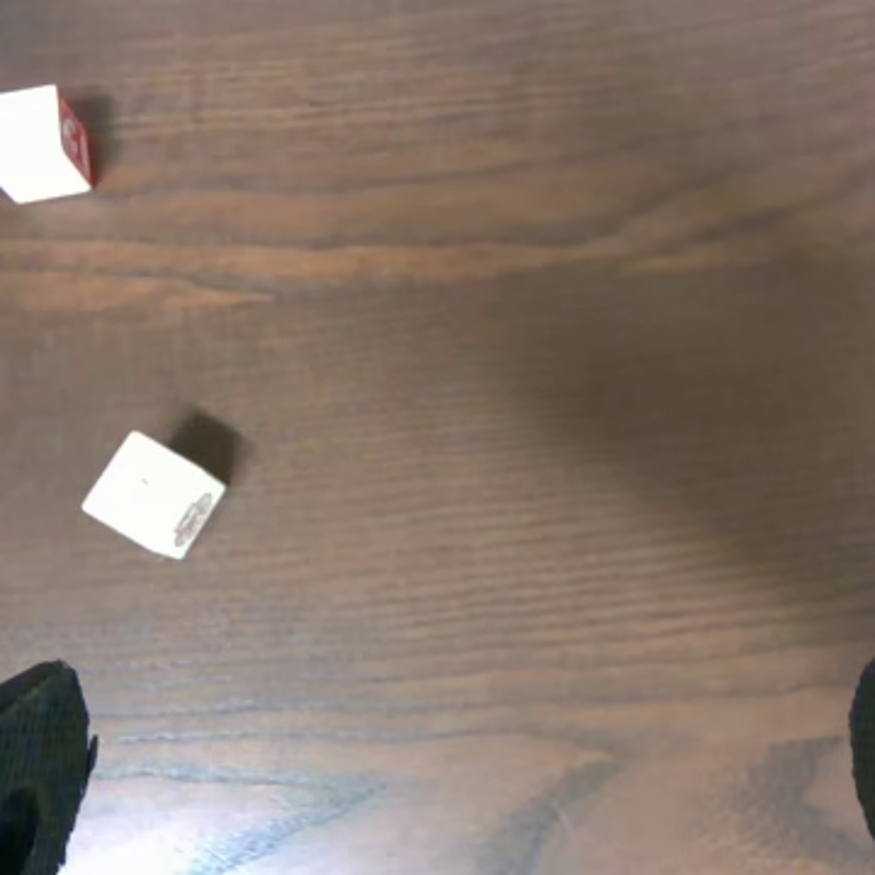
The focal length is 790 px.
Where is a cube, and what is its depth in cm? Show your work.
Position in the image: (35, 147)
Endpoints: (23, 92), (41, 197)
Apparent span = sqrt((41 - 23)^2 + (197 - 92)^2) = 107 px
True span: about 3.8 cm
Distance from the camera = focal length * true span / apparent span = 790 * 3.8 / 107 = 28.1 cm
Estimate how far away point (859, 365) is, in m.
0.306
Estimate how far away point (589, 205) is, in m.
0.321
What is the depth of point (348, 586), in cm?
28.1
